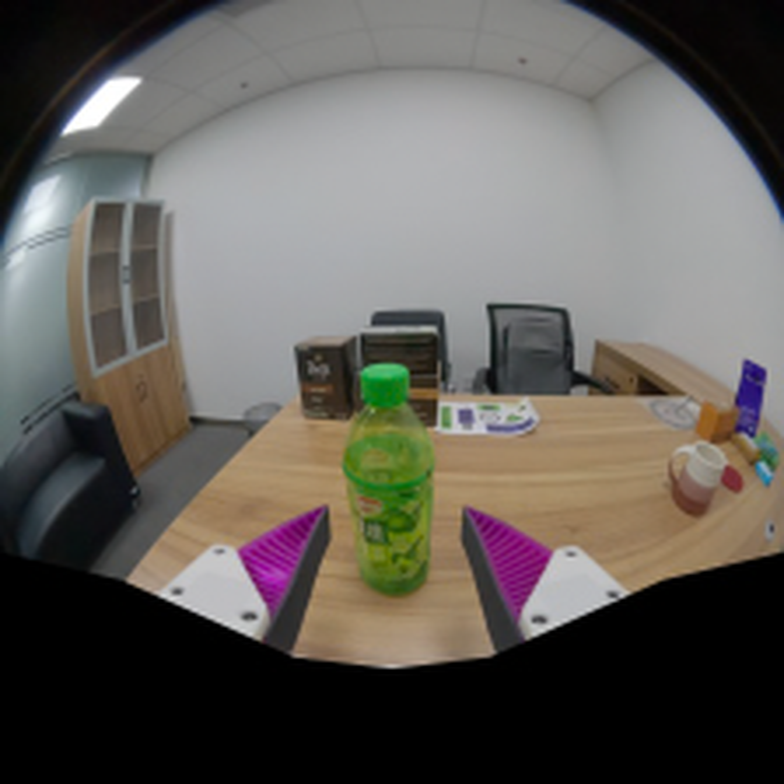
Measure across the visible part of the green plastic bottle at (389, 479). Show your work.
Actual size ≈ 5.4 cm
Edge pixels: (348, 479), (432, 479)
Size in pixels = 432 - 348 = 84 px
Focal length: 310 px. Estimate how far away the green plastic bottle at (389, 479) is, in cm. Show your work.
Distance from the camera = focal length × actual size / size in pixels = 310 × 5.4 / 84 = 19.9 cm
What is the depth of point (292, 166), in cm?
141.2
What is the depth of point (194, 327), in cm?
186.8
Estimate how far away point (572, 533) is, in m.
0.276
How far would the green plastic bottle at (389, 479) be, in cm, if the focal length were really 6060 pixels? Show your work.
Distance from the camera = focal length × actual size / size in pixels = 6060 × 5.4 / 84 = 389.6 cm
